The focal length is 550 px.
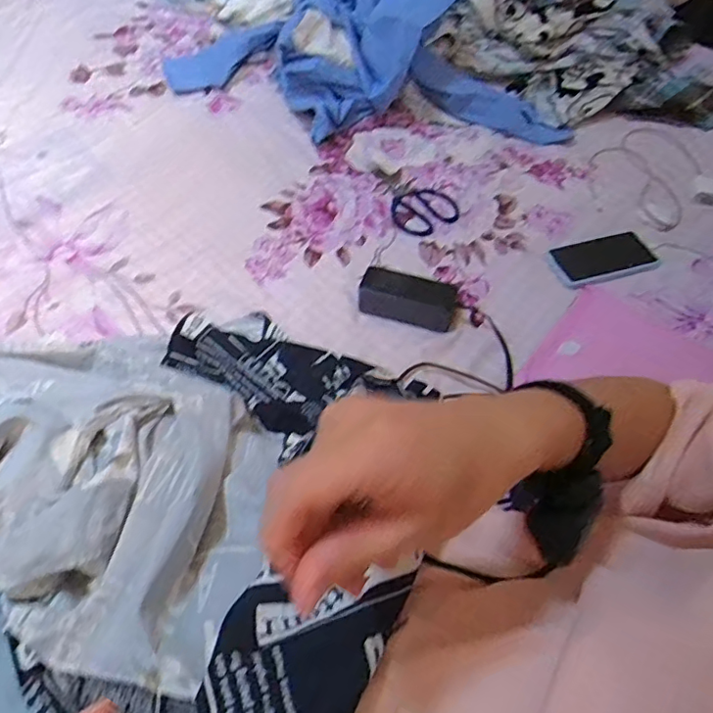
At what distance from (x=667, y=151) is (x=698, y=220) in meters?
0.19

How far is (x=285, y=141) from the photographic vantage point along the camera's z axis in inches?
38.55

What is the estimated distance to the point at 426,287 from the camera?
766 millimetres

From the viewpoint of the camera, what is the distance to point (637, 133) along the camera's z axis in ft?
3.42

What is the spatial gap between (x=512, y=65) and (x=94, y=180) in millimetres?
816

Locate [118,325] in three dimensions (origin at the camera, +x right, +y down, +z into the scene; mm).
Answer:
(-320, -41, 742)

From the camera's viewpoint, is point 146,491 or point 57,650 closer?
point 57,650

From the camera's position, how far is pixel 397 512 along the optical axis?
0.22m

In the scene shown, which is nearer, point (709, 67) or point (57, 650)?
point (57, 650)

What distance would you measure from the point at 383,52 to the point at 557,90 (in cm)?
36.0

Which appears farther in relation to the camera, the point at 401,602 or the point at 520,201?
the point at 520,201

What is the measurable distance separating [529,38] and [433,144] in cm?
31.5

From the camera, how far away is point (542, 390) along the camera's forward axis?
1.122 feet

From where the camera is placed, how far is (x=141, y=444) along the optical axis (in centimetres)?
48.7

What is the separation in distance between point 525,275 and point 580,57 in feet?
1.91

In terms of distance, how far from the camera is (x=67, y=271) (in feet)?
2.56

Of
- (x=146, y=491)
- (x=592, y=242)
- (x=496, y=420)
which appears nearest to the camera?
(x=496, y=420)

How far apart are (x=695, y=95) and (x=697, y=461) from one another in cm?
103.5

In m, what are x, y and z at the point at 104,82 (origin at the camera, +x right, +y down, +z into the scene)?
(-0.487, -0.529, 1.067)

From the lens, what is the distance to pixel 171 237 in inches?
32.84

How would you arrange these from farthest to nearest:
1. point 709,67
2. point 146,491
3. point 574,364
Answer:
point 709,67 → point 574,364 → point 146,491

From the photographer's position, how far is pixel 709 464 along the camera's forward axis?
13.73 inches

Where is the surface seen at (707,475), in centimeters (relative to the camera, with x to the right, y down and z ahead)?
(22.2, 7.5, 34.9)
